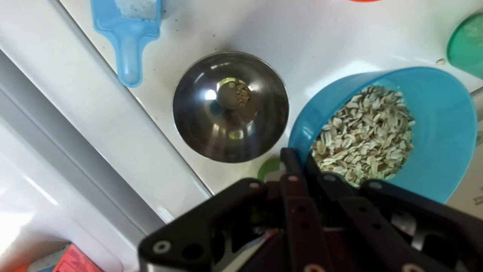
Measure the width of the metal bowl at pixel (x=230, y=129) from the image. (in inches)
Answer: 4.6
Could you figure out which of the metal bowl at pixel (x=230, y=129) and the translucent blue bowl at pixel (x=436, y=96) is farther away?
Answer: metal bowl
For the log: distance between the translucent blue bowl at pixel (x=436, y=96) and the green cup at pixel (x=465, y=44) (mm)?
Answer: 195
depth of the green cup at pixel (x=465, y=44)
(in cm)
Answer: 30.6
